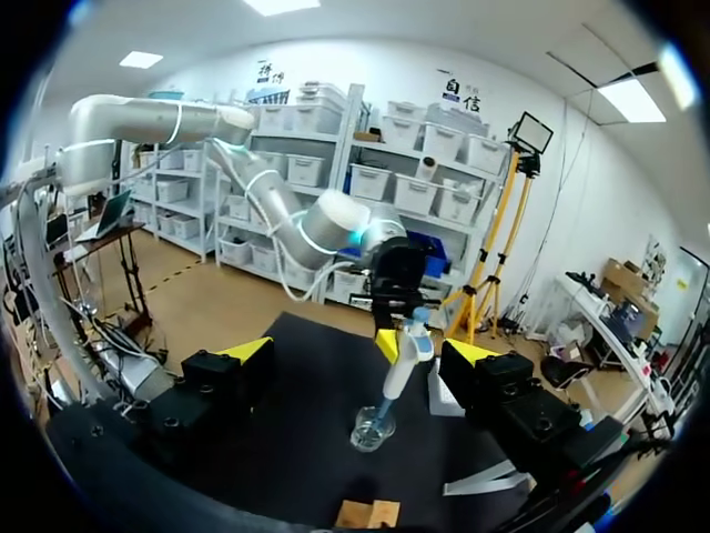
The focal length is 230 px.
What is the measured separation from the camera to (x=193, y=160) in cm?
177.2

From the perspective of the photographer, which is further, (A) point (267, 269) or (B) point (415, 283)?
(A) point (267, 269)

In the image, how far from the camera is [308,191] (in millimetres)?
1697

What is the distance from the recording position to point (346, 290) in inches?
76.97

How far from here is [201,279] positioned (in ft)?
6.181

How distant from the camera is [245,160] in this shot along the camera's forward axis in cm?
47.4

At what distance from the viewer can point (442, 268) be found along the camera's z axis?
1.626 metres

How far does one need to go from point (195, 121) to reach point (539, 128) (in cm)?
168.8

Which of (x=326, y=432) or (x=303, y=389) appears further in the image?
(x=303, y=389)

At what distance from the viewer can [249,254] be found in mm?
2074

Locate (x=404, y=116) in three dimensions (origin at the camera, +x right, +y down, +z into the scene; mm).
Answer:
(323, -1034, 1448)

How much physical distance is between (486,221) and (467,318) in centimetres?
91.5

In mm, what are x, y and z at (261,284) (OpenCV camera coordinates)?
(-926, 242, 2062)

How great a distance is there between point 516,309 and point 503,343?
18.71 inches

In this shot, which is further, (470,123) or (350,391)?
(470,123)

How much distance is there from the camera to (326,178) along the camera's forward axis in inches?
73.97

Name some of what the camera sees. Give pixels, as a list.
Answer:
- yellow stand (498, 227)

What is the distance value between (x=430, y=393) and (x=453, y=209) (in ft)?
4.367
